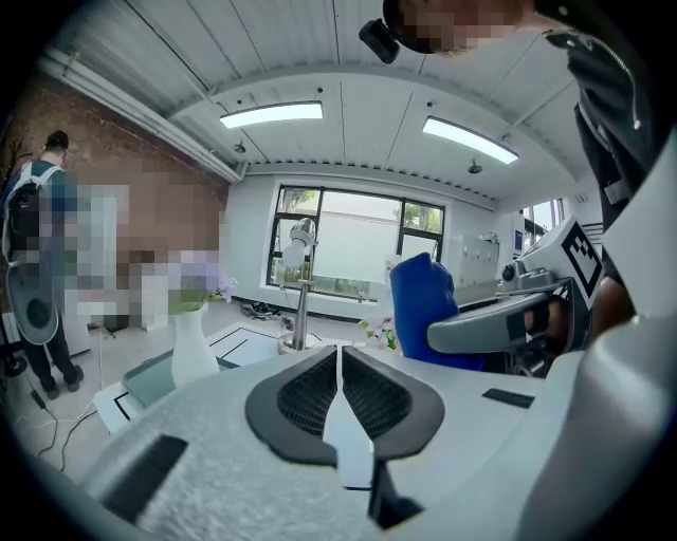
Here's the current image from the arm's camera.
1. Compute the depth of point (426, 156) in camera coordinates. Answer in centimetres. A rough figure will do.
Somewhere near 204 cm.
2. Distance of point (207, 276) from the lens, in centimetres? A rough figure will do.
Depth: 22 cm.
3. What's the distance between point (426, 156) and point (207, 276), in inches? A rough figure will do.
approx 119 in
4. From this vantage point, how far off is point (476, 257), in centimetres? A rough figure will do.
It's roughly 241 cm from the lens.
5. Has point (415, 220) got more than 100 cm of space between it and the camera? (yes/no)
yes
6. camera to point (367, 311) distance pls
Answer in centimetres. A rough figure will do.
300 cm, roughly.
